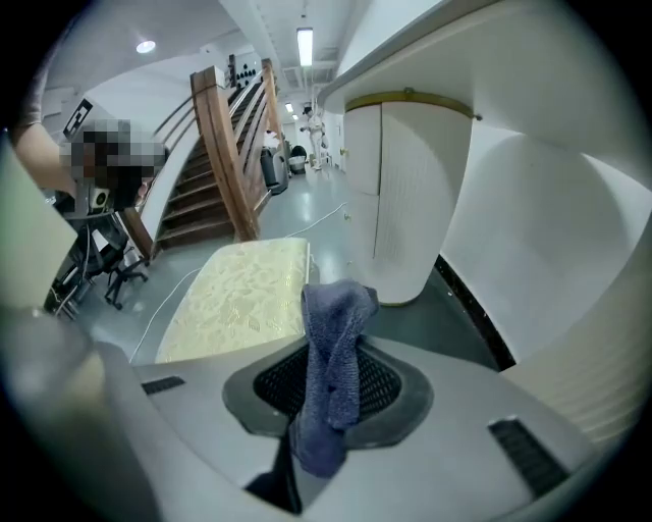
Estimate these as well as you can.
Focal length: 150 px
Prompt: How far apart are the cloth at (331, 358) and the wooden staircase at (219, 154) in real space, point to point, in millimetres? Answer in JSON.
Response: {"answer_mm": 1271}

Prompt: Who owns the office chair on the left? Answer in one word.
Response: Unknown

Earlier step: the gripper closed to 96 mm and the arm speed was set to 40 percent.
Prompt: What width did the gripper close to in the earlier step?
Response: 96 mm

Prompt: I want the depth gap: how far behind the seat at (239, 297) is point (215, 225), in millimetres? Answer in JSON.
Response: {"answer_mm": 1031}

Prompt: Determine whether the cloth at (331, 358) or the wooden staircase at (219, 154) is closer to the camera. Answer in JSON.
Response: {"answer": "cloth"}

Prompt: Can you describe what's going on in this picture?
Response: This is a wide fisheye view of a bright indoor space with pale walls and a grey floor. A blue-grey cloth hangs from a dark gripper in the foreground, with a cream patterned surface just beyond it. Further back there are wooden stairs, a curved white cabinet and, on the left, a person whose face is blurred out.

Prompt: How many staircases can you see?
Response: Just one

